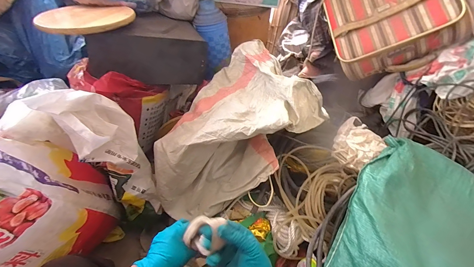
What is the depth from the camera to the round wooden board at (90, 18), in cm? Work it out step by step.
Opposite edges: (33, 19), (134, 19)
True size parallel to the image plane ≈ 32.9 cm
Size in the image = 134 − 33 = 101 px
Focal length ≈ 230 px
Depth = focal length × true size ÷ size in the image = 230 × 32.9 ÷ 101 = 74.9 cm
